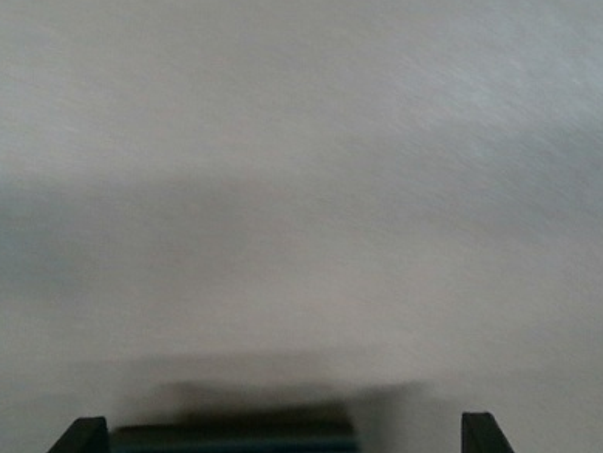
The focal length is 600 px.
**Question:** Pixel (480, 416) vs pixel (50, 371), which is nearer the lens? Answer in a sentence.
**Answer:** It's pixel (480, 416).

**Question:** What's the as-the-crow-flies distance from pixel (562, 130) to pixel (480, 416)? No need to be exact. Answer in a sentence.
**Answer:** It's about 8 centimeters.

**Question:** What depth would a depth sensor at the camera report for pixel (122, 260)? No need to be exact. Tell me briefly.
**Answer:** Around 17 centimeters.

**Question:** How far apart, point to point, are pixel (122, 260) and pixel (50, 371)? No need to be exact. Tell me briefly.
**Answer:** roughly 4 centimeters

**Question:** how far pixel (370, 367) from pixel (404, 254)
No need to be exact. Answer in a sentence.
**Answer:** They're about 3 centimeters apart.

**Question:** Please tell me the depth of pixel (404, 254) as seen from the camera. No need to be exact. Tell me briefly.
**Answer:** Approximately 17 centimeters.

